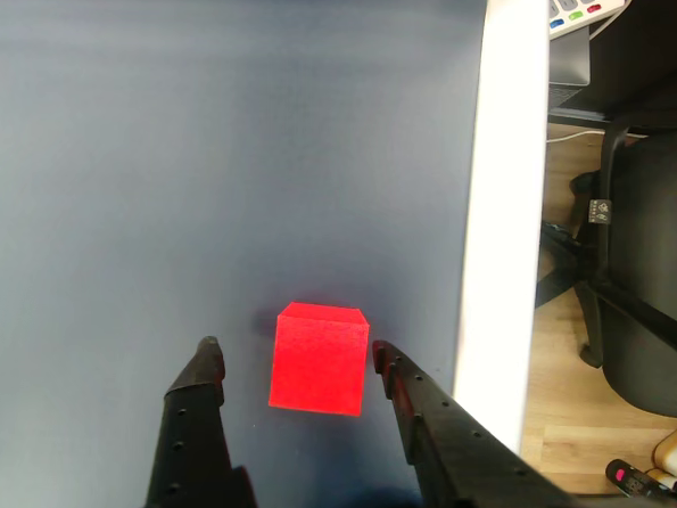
Given 38 cm, is the point at (x=84, y=74) nearer the camera than that?
(A) No (B) Yes

B

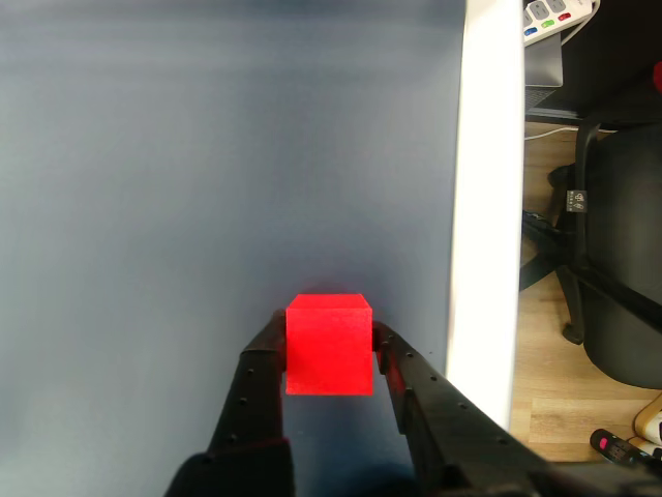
Given 7.2 cm, is the point at (x=235, y=341) nearer the camera than that?
(A) Yes (B) No

B

